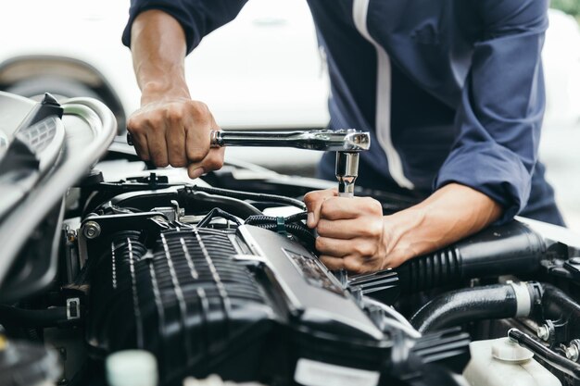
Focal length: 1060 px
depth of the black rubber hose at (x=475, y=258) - 1155 millimeters
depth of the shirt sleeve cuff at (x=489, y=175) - 1183 millimeters
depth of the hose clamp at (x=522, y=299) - 1123 millimeters
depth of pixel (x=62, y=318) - 1000 millimeters
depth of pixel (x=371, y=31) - 1368 millimeters
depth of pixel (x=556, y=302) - 1106 millimeters
